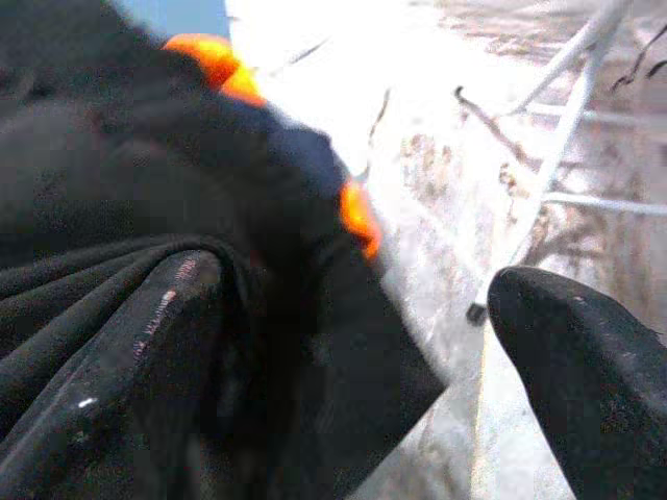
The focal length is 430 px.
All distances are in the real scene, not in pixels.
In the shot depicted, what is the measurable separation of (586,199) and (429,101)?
1.467 ft

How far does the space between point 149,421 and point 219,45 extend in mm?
221

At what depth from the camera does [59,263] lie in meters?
0.09

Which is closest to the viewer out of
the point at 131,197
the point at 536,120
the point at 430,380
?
the point at 131,197

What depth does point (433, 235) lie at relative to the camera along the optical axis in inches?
33.34

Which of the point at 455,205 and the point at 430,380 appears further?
the point at 455,205

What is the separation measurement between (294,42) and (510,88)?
56.8 cm

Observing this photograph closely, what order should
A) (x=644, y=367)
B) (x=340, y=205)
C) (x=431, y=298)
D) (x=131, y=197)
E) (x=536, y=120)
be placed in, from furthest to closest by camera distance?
(x=536, y=120)
(x=431, y=298)
(x=340, y=205)
(x=131, y=197)
(x=644, y=367)

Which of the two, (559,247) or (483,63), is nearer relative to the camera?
(559,247)

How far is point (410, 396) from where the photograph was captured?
0.13m

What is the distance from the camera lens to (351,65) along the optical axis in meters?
1.09

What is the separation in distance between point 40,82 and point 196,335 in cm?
13.2

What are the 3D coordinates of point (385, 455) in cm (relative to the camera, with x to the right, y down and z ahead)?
(1.4, 6.0, 12.5)

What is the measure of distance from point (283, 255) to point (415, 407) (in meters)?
0.07

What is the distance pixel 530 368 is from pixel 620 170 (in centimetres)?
103.2

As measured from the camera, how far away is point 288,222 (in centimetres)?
16.3

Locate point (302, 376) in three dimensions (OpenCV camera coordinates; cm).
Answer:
(-1.1, 3.9, 13.1)

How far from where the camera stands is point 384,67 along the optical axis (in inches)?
42.50

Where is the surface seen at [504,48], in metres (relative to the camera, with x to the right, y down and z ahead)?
(0.440, -0.531, 1.108)

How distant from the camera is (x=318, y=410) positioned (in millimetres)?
125

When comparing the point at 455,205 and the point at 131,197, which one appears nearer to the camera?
the point at 131,197

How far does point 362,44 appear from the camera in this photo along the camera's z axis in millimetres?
1124

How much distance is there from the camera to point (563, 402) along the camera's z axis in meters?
0.07
